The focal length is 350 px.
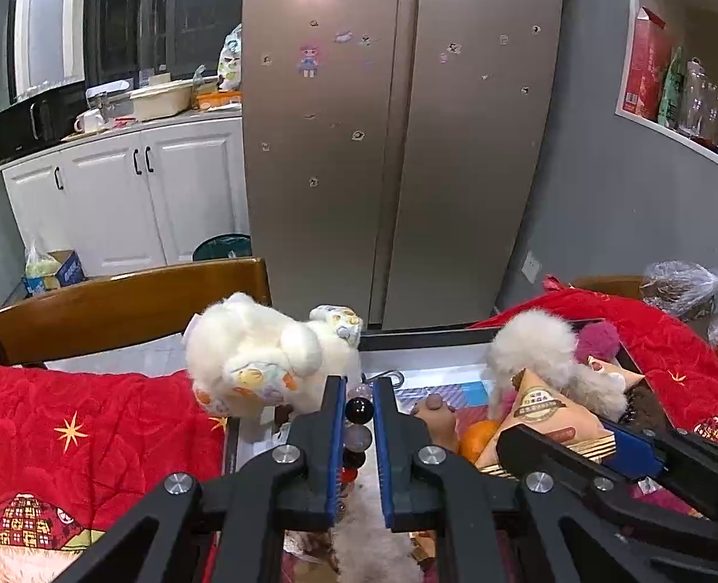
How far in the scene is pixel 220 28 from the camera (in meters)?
1.201

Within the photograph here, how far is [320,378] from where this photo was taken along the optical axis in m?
0.182

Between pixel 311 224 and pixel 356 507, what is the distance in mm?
953

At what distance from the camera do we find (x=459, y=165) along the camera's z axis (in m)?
0.956

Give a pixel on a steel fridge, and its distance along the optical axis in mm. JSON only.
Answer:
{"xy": [397, 116], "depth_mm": 854}

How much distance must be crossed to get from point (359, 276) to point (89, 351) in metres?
0.893

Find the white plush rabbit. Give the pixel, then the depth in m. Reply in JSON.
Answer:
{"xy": [262, 349], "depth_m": 0.152}

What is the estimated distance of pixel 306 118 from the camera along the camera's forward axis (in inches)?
32.43

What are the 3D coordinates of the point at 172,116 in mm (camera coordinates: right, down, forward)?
(-754, -712, 1145)

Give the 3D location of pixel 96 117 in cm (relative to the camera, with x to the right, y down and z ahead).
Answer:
(-113.1, -75.3, 105.2)

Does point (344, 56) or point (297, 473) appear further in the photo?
point (344, 56)

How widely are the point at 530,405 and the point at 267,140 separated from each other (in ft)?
2.953

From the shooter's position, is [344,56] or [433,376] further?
[344,56]

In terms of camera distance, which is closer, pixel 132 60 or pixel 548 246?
pixel 548 246

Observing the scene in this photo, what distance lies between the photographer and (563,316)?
0.934 feet

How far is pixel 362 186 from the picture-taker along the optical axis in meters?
0.967

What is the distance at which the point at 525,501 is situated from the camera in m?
0.062

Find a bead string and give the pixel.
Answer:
(357, 421)

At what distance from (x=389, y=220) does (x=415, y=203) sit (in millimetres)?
95

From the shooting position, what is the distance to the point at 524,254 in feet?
3.872
